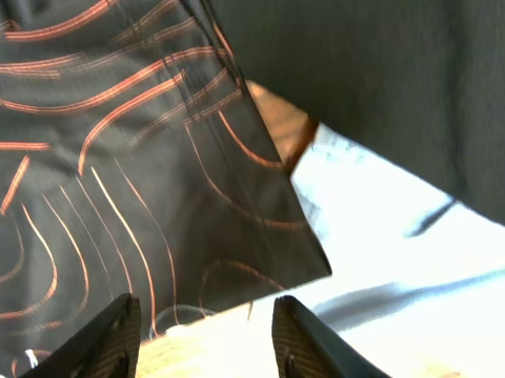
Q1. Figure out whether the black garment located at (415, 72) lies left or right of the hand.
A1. right

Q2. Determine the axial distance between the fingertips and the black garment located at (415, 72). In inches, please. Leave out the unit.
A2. 1.8

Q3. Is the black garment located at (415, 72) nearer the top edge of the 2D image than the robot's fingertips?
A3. yes

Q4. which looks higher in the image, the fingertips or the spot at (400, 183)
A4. the spot at (400, 183)

